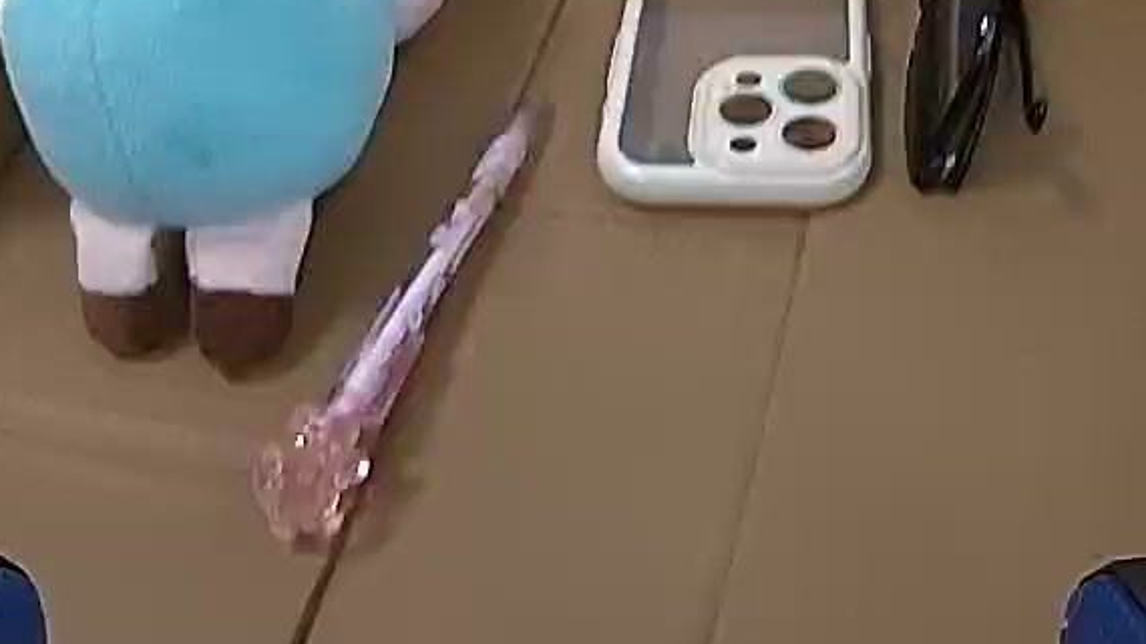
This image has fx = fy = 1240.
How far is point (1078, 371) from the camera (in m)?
0.28
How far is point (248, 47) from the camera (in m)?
0.28
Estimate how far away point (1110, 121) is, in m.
0.33
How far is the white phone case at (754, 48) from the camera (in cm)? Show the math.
True size ≈ 7.5 cm
Edges: (616, 48), (869, 48)
Size in the image = 869 - 616 = 253 px
Distance from the camera = focal length · true size / size in the image = 1240 · 7.5 / 253 = 36.8 cm
